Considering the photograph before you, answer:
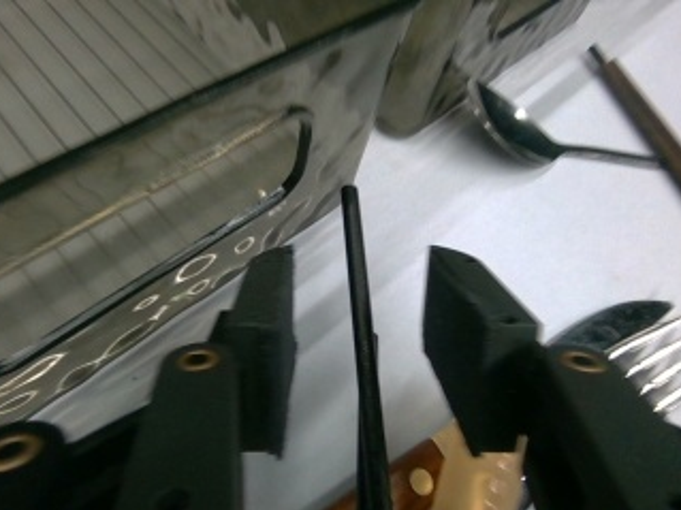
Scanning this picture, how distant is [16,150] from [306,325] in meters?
0.11

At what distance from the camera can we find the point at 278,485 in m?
0.12

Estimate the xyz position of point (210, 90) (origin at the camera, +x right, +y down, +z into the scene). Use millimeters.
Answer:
(-21, -27, 75)

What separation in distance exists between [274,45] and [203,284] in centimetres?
8.6

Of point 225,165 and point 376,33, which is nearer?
point 376,33

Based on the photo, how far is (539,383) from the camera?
0.07 meters

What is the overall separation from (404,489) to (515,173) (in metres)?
0.13

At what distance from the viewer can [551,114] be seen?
0.682 ft

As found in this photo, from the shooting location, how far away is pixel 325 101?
0.335 feet

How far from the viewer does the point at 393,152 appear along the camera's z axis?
180 mm

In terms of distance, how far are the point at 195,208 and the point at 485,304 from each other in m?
0.11

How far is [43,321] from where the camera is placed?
12.5cm

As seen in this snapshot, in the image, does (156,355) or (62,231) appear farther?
(156,355)

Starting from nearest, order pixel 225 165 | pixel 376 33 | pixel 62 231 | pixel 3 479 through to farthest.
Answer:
pixel 3 479 → pixel 62 231 → pixel 376 33 → pixel 225 165

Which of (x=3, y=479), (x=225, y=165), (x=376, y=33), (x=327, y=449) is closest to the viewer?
(x=3, y=479)

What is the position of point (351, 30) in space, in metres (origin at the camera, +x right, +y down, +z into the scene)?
(0.002, -0.044, 0.090)

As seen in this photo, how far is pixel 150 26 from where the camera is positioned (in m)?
0.19

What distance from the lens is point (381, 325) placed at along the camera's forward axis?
145 mm

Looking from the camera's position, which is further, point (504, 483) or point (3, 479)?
point (504, 483)

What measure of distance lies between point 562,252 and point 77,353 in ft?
0.52

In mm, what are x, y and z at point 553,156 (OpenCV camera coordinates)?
(86, -40, 190)

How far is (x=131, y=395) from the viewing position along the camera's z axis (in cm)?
12.2

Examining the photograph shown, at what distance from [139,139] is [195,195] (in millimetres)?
85
